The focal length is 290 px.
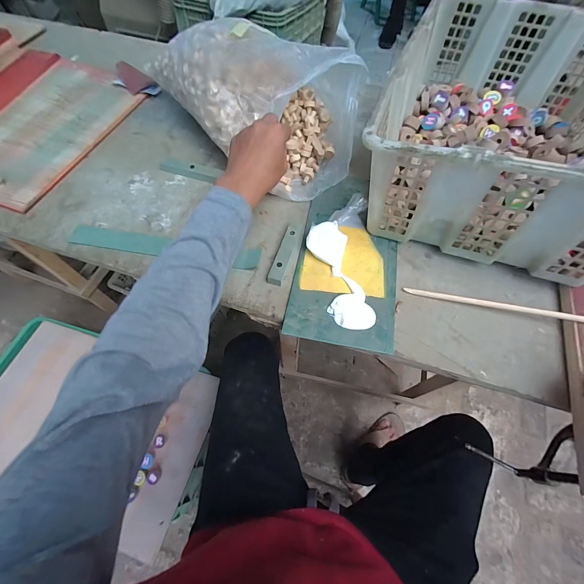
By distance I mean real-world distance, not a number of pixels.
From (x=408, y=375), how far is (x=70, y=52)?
4.575ft

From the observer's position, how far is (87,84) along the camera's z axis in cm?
61.3

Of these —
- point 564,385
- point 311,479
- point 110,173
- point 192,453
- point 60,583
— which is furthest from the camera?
point 311,479

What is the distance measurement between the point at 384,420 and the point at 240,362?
0.678 meters

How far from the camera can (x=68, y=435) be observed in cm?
20.1

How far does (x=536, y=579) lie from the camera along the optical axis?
85.0cm

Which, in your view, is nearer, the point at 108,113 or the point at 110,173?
the point at 110,173

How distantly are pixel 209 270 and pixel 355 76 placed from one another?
35.0 centimetres

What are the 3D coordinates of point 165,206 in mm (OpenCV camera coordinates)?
(-212, -144, 494)

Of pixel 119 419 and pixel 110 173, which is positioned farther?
pixel 110 173

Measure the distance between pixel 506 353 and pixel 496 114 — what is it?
1.477ft

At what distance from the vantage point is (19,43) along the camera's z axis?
0.691m

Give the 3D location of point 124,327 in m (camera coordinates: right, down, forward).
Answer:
(-0.165, 0.035, 0.289)

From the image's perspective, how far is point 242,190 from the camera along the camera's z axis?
1.153 feet

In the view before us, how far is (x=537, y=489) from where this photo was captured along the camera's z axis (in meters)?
0.948

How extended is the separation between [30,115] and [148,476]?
802mm

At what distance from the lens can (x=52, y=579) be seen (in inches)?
6.02

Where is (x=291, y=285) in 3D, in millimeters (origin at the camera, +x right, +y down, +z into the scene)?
(-1, -10, 424)

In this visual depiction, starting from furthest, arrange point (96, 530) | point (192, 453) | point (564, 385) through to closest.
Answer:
point (192, 453), point (564, 385), point (96, 530)

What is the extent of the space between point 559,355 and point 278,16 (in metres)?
1.193

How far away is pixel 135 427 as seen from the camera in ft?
0.809

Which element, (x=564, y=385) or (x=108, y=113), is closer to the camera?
(x=564, y=385)

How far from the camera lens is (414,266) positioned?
44.0 centimetres
